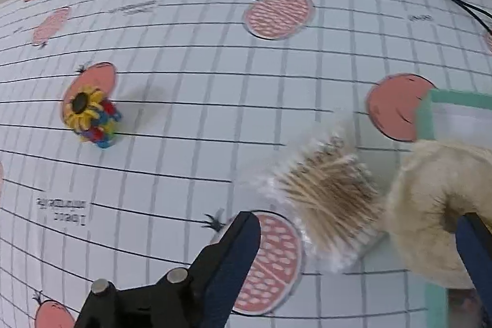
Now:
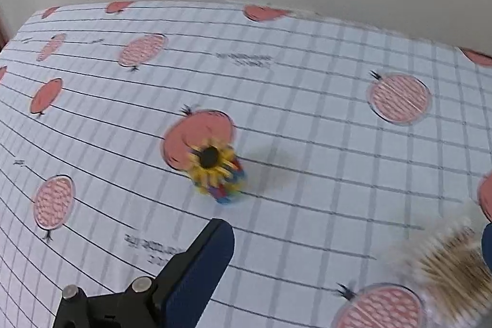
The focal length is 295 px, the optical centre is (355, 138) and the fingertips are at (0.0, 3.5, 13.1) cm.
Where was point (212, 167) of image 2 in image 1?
[82, 111]
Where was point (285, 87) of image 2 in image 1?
[165, 25]
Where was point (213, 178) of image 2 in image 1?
[83, 121]
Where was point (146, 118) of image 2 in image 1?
[50, 86]
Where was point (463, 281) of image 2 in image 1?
[331, 201]
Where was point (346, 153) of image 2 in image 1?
[214, 76]
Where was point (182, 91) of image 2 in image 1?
[78, 53]
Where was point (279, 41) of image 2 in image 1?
out of view
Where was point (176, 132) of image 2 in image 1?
[71, 91]
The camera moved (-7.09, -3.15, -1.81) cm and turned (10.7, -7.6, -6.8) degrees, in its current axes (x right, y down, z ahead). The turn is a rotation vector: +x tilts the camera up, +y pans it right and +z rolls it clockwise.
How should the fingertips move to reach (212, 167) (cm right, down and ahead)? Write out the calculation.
In image 1: (82, 111)
Lens distortion: too large to triangulate
Estimated depth ≈ 18.2 cm
Right of the camera ≈ -9.7 cm
Down from the camera ≈ 1.9 cm
From the fingertips = (right, down, depth) − fingertips = (-9.7, 1.9, 18.2) − (0.0, 3.5, 13.1) = (-9.7, -1.6, 5.1) cm
If I closed now, would that point be between the fingertips? no
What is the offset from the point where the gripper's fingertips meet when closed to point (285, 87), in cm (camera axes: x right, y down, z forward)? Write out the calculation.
In image 1: (165, 25)
Lens distortion: too large to triangulate
Estimated depth ≈ 28.2 cm
Right of the camera ≈ -6.9 cm
Down from the camera ≈ -5.1 cm
From the fingertips = (right, down, depth) − fingertips = (-6.9, -5.1, 28.2) − (0.0, 3.5, 13.1) = (-6.9, -8.6, 15.1) cm
If I closed now, would that point be between the fingertips? no
